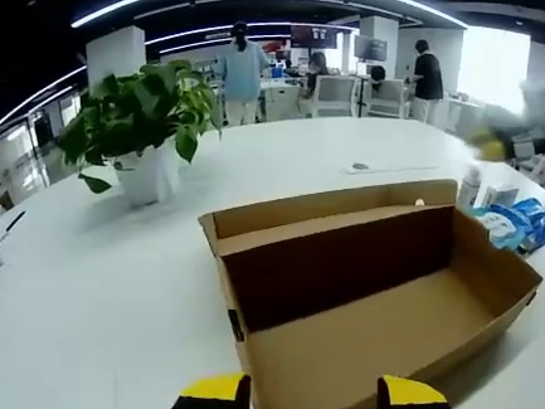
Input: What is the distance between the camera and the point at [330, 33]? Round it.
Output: About 9 feet
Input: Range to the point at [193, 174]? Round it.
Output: About 2 feet
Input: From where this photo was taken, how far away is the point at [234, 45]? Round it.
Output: About 8 feet
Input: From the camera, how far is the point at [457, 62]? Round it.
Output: About 12 feet
